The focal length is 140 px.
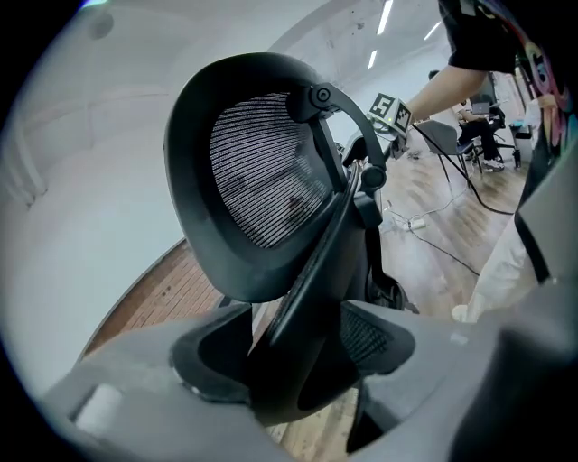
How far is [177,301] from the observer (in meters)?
0.890

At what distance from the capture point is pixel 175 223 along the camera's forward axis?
999mm

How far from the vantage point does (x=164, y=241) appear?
886 mm

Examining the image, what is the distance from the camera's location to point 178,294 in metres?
0.919

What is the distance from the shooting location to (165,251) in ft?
2.864

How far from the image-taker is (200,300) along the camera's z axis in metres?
1.028

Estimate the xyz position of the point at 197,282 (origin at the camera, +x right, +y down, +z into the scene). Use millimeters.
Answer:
(-858, 462, 1061)

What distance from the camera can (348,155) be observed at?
31.4cm

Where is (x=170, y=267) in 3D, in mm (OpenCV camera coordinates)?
(-1058, 308, 942)

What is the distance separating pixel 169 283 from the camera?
0.896 metres

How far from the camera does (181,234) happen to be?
1010 millimetres
